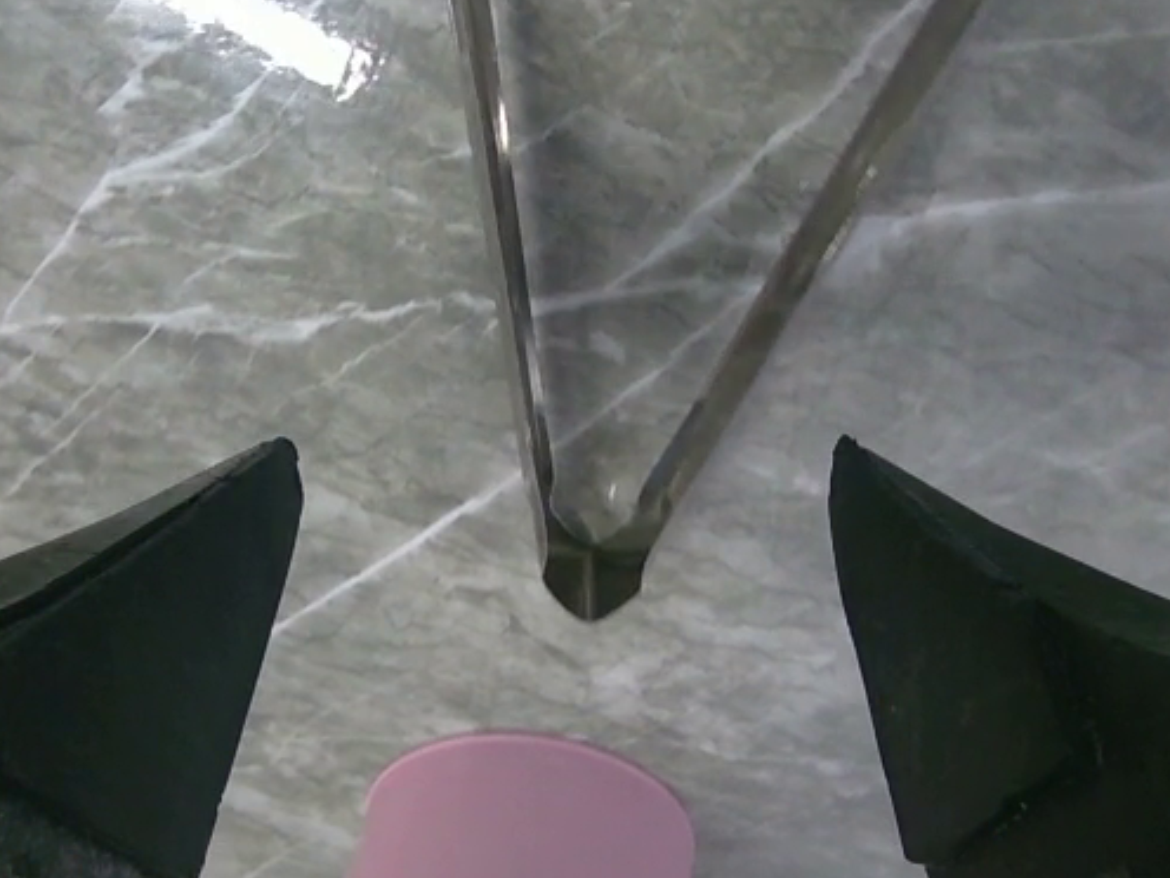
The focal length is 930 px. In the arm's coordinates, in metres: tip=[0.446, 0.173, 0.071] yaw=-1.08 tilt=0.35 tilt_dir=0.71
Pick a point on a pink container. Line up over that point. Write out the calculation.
Pink container: pixel (496, 824)
Spot straight below the gripper: (588, 310)
Offset right in the image: about -0.024 m
Offset up in the image: about -0.142 m
Image right, in the arm's axes = (cos(yaw), sin(yaw)) = (cos(-1.08), sin(-1.08)) = (0.471, -0.882)
Image up, in the arm's axes = (-sin(yaw), cos(yaw)) = (0.882, 0.471)
Move = offset right * image right + offset up * image up = -0.024 * (0.471, -0.882) + (-0.142) * (0.882, 0.471) = (-0.137, -0.046) m
Goal = tip + move = (0.446, 0.173) + (-0.137, -0.046) = (0.309, 0.127) m
Length of the move = sqrt((-0.137)^2 + (-0.046)^2) = 0.145 m
Already lined up (within 0.02 m)? 0.145 >= 0.02, so no
